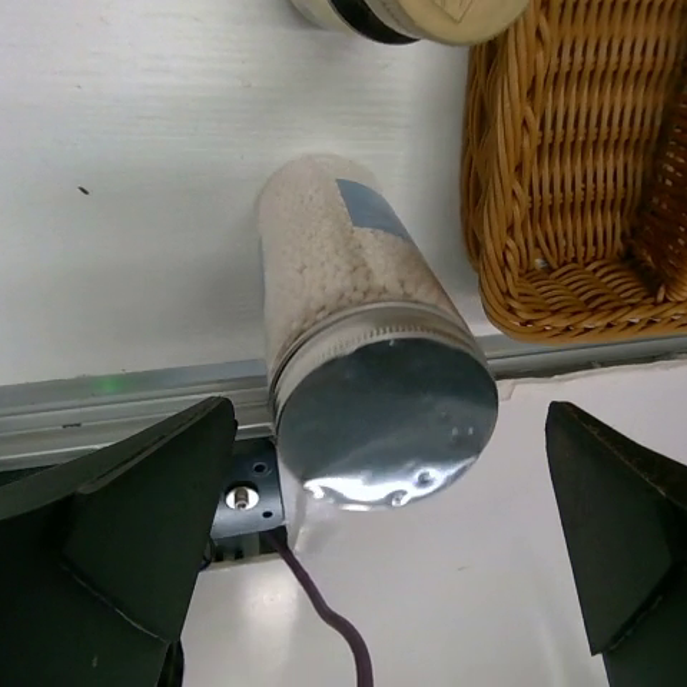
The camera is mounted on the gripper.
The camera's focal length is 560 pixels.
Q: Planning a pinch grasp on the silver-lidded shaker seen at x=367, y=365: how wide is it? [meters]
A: 0.053 meters
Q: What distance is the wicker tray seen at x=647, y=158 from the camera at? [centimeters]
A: 27.4 centimeters
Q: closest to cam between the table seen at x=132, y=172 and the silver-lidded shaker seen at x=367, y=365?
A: the silver-lidded shaker
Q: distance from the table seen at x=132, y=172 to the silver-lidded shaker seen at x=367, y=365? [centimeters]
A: 16.6 centimeters
